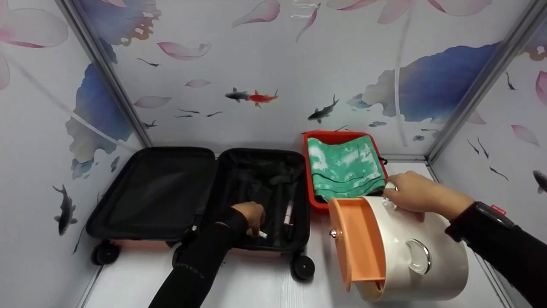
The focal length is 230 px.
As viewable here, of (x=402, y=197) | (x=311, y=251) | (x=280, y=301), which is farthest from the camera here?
(x=311, y=251)

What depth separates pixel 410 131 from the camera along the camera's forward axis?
91.8cm

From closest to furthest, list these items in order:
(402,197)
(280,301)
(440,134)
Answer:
(402,197) → (280,301) → (440,134)

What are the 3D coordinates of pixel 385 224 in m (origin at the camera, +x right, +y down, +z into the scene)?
(0.239, 0.150, 0.494)

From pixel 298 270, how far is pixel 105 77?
83.2 cm

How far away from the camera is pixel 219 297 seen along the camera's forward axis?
0.612 m

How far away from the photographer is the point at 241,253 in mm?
673

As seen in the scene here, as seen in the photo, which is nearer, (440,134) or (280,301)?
(280,301)

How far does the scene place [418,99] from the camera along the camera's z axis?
0.818 m

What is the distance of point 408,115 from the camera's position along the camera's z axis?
86.6 cm

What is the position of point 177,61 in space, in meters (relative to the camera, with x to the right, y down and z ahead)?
(-0.309, -0.298, 0.730)

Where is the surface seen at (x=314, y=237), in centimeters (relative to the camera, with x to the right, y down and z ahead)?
(13.1, 26.7, 73.6)

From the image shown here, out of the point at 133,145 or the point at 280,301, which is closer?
the point at 280,301

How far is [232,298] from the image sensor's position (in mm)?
613

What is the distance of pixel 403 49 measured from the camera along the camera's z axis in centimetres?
68.6

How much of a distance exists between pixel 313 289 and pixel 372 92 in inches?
25.75

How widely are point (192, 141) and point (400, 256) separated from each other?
84.1 cm

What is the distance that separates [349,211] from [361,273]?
14.7 cm

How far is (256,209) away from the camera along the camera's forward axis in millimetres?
639

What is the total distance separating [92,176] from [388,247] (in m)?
0.852

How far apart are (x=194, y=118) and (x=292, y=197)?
48.6 centimetres

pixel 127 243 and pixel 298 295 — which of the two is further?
pixel 127 243

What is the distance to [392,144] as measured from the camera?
3.186 feet
